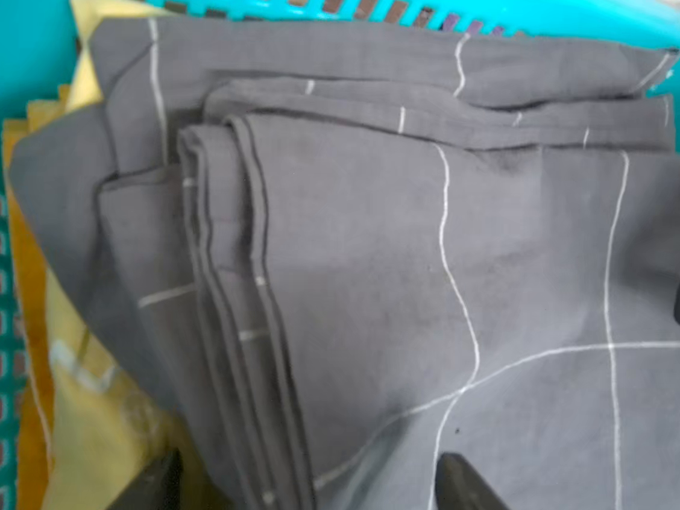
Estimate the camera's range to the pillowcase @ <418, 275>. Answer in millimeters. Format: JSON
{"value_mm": 108}

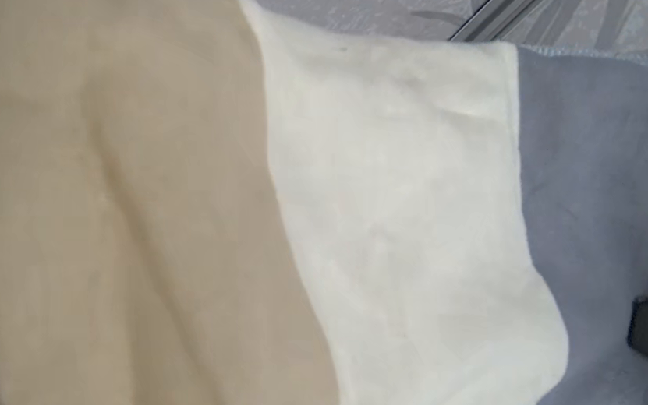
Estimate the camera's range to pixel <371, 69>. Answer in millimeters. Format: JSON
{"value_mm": 127}

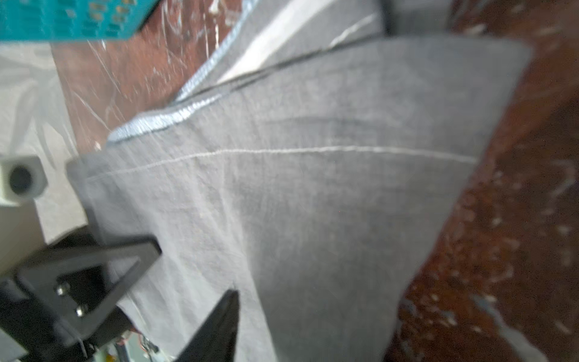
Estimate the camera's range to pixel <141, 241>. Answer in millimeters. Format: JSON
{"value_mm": 161}

